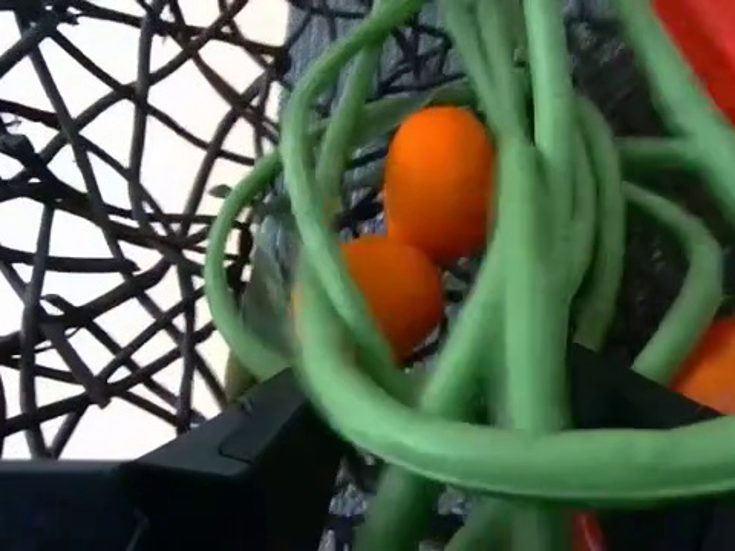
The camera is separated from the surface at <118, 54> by 0.300 m.
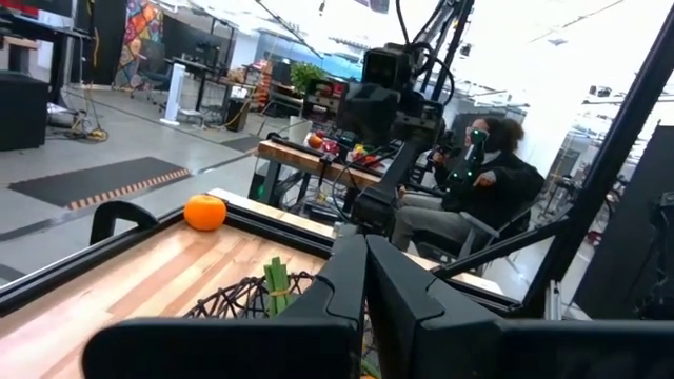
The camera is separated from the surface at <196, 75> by 5.438 m.
